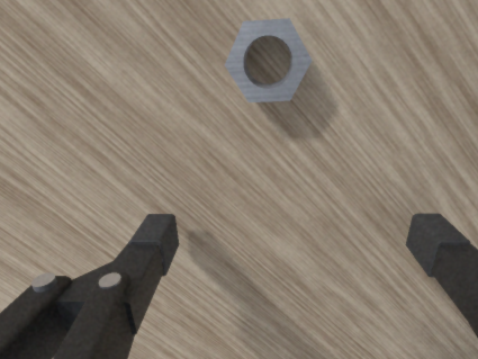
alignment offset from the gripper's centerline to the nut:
0.016 m to the left and 0.052 m up.
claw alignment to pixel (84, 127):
0.067 m to the left and 0.032 m up.
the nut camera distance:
0.076 m.
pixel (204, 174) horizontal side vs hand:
Left.
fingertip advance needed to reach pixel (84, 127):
0.009 m.
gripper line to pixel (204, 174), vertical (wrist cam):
0.016 m up.
